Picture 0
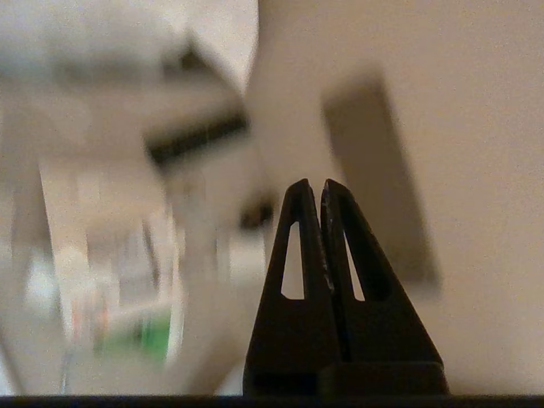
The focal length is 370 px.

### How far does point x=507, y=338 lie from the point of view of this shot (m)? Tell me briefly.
0.423 meters.

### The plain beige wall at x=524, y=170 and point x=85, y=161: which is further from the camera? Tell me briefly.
Looks like point x=85, y=161.

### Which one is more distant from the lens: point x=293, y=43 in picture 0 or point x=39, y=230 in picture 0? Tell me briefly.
Farther: point x=293, y=43 in picture 0

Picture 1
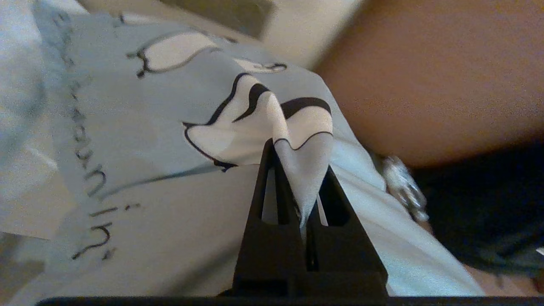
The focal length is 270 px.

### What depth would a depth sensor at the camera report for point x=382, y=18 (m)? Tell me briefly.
It's 0.497 meters away.

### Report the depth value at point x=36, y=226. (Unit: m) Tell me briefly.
It's about 0.484 meters away.

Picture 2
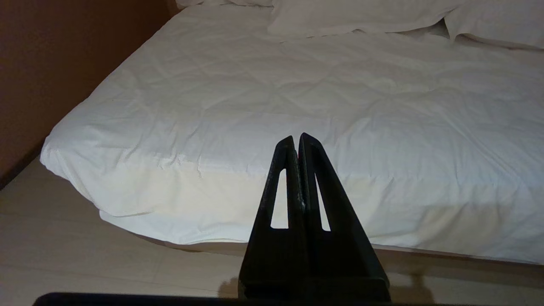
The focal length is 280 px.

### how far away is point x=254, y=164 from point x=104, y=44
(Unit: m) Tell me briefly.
Around 1.609 meters.

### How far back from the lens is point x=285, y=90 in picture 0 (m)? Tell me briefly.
Point x=285, y=90 in picture 0 sits about 0.578 meters away.

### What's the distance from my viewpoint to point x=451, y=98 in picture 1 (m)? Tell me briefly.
That's 0.590 meters.

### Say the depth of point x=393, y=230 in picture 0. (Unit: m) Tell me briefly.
0.500 meters.

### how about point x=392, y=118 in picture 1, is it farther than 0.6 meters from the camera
yes

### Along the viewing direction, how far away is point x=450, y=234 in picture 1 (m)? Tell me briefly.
About 0.743 meters.

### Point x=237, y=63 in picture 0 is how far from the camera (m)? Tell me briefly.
0.558 meters or so.

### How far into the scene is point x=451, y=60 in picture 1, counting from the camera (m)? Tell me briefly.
That's 0.524 meters.

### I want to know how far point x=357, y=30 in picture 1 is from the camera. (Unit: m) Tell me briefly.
About 0.536 meters from the camera.

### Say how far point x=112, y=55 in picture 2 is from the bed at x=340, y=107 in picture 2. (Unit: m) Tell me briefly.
1.655 meters

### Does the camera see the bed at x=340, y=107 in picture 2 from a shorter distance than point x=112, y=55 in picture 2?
yes

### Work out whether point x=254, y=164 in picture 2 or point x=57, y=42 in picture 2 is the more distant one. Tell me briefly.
Point x=57, y=42 in picture 2 sits farther back.

